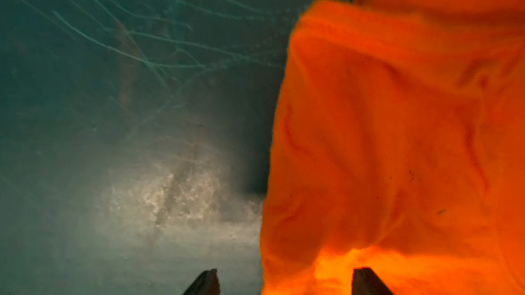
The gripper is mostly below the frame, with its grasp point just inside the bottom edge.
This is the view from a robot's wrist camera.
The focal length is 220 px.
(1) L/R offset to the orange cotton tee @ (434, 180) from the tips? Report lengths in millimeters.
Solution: 74 millimeters right
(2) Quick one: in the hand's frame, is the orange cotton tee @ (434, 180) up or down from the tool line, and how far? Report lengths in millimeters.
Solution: 34 millimeters up
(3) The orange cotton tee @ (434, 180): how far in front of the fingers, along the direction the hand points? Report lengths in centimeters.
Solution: approx. 3.0 centimeters
